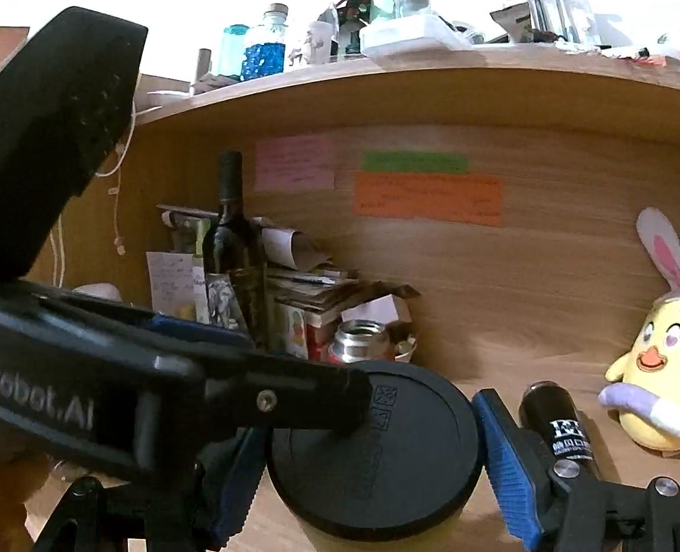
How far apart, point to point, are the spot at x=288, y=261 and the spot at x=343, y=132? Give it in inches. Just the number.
8.0
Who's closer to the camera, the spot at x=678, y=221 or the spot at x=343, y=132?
spot at x=678, y=221
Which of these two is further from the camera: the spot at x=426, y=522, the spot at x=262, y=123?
spot at x=262, y=123
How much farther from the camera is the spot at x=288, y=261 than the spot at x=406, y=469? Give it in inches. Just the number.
14.3
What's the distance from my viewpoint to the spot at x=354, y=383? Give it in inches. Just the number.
3.9
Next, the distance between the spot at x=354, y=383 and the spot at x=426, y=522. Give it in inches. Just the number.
1.7
